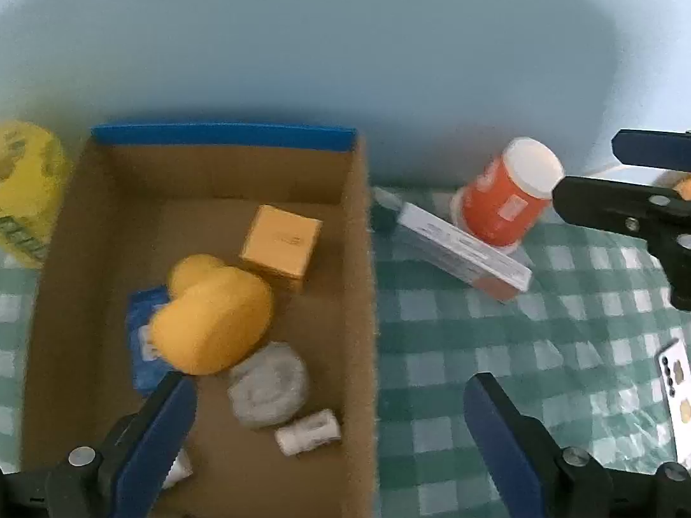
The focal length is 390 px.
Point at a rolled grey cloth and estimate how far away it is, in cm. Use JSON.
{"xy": [269, 388], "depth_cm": 25.7}
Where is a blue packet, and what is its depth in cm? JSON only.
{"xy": [143, 343], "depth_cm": 28.6}
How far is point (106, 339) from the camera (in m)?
0.291
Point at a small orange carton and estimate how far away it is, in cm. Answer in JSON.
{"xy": [281, 242], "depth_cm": 30.0}
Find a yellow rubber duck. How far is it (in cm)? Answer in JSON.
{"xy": [210, 318], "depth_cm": 24.2}
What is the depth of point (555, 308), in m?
0.360
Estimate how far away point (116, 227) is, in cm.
32.5
